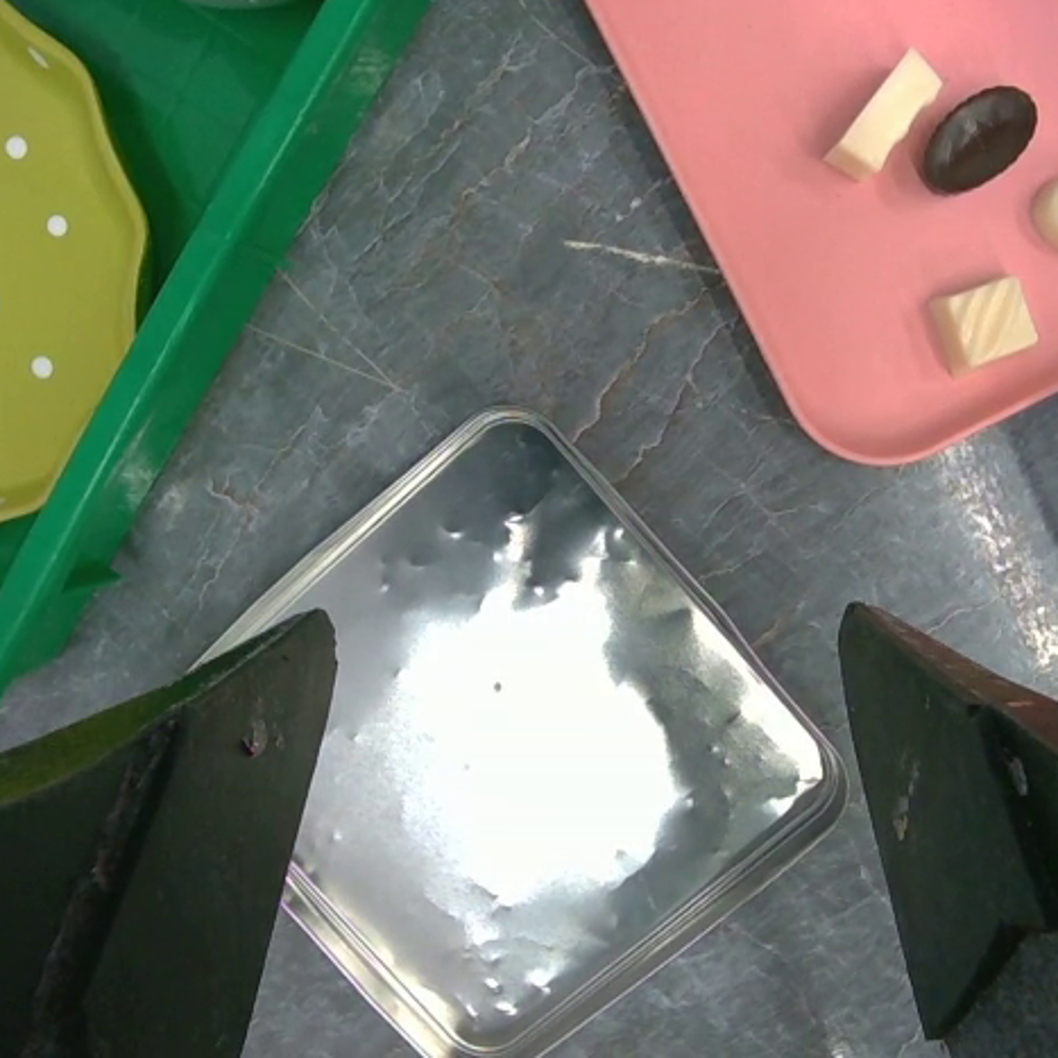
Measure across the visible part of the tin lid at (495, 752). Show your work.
True span: about 19.5 cm
Edge pixels: (320, 542), (668, 960)
Span in the image = sqrt((668 - 320)^2 + (960 - 542)^2) = 544 px
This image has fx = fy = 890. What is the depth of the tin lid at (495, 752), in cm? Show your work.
Depth = focal length * true span / span in the image = 890 * 19.5 / 544 = 31.9 cm
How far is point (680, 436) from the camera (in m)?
0.302
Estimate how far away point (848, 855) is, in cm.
31.2
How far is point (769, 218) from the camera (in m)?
0.289
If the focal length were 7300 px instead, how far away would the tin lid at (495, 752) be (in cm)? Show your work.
Depth = focal length * true span / span in the image = 7300 * 19.5 / 544 = 261.7 cm
